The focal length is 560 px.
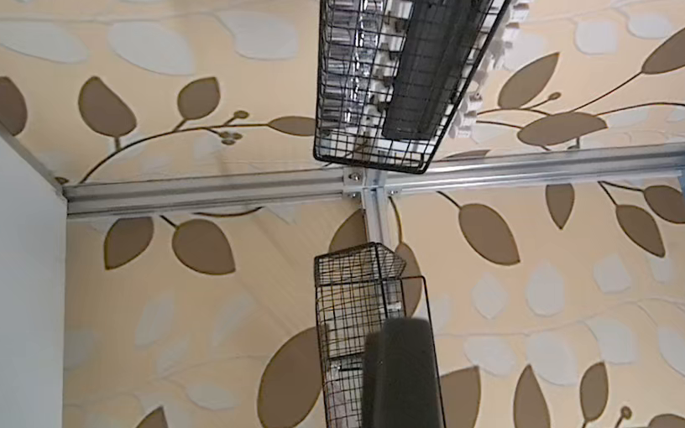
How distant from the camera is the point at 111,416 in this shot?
2.420ft

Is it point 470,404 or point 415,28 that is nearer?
point 415,28

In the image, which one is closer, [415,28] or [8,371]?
[415,28]

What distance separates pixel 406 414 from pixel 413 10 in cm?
26.9

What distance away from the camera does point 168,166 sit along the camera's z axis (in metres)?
0.786

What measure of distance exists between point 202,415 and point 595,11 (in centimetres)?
65.2

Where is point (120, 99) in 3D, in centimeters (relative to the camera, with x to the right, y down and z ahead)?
(-23.4, -11.1, 64.9)

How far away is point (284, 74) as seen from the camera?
0.633m

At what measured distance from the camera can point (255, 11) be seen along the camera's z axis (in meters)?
0.547

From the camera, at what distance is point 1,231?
0.596 metres

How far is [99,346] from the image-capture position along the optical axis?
2.527ft

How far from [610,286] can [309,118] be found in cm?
51.1

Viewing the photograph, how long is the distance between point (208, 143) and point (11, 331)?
0.969ft

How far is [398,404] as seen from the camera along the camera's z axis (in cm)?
7.7

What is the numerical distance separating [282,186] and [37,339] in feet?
1.163

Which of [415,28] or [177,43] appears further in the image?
[177,43]

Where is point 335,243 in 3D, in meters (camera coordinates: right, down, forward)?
(-0.006, 0.045, 0.836)

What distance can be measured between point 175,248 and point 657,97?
0.700 metres

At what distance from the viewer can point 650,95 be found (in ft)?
2.426

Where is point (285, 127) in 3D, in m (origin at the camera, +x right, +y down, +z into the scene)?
(-0.066, -0.098, 0.729)

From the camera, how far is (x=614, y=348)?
786 mm

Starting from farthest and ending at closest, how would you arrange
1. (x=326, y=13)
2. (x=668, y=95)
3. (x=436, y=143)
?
(x=668, y=95), (x=436, y=143), (x=326, y=13)

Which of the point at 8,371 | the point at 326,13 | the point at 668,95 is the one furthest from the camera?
the point at 668,95
